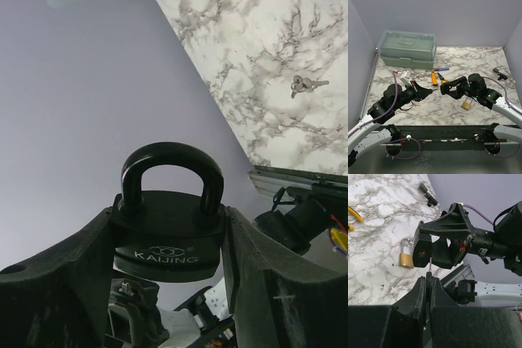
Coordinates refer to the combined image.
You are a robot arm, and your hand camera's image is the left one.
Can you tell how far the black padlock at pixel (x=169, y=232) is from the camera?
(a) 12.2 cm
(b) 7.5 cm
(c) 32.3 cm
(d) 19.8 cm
(a)
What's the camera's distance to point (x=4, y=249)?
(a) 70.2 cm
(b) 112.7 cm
(a)
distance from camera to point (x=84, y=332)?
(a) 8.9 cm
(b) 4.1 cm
(a)
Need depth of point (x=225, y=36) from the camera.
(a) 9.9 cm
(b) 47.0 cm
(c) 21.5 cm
(b)
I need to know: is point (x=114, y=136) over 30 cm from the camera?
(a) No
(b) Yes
(b)
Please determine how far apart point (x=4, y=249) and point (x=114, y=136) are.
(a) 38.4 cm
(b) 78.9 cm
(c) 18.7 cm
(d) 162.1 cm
(a)
